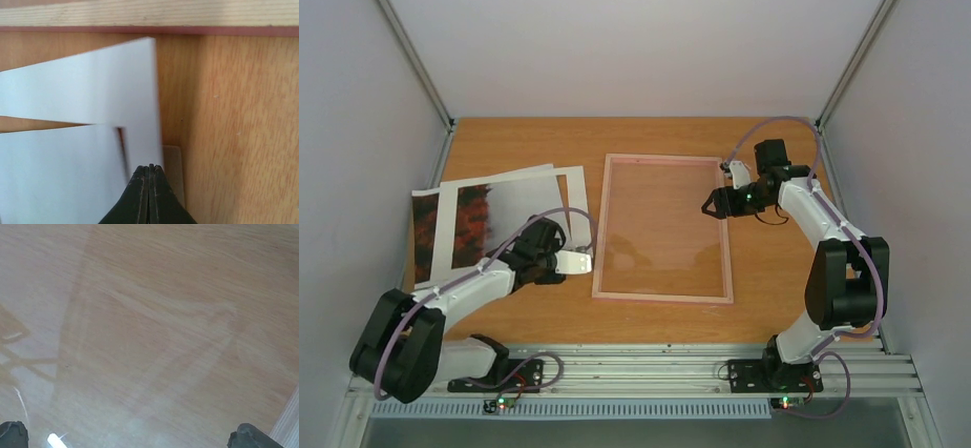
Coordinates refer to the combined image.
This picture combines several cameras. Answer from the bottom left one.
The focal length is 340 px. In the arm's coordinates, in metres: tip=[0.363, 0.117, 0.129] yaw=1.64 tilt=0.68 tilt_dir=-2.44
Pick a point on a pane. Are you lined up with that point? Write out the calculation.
Pane: pixel (180, 290)
Going straight down, the gripper lands at: (214, 392)
Offset right in the picture ~ -0.019 m
Offset up in the picture ~ 0.062 m
Picture right, in the arm's axes = (cos(yaw), sin(yaw)) = (cos(1.64), sin(1.64)) = (-0.069, 0.998)
Picture up, in the arm's axes = (-sin(yaw), cos(yaw)) = (-0.998, -0.069)
Move = offset right * picture right + offset up * picture up = -0.019 * (-0.069, 0.998) + 0.062 * (-0.998, -0.069) = (-0.061, -0.023) m
Goal = tip + move = (0.363, 0.117) + (-0.061, -0.023) = (0.302, 0.094) m
Distance to move = sqrt((-0.061)**2 + (-0.023)**2) = 0.065 m
Lined up (within 0.02 m)? 0.065 >= 0.02, so no
